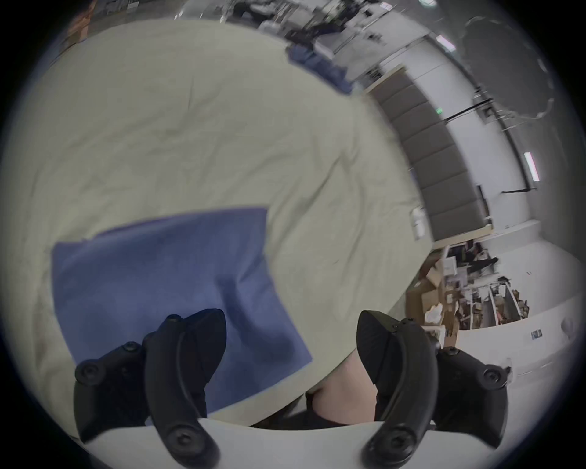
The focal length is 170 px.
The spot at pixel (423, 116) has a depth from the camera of 672 mm.
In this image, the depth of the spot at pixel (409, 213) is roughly 564 mm.
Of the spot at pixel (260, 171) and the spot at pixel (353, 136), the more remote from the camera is the spot at pixel (353, 136).
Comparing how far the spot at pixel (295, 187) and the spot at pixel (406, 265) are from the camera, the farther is the spot at pixel (406, 265).
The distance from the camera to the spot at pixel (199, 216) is 159 mm.
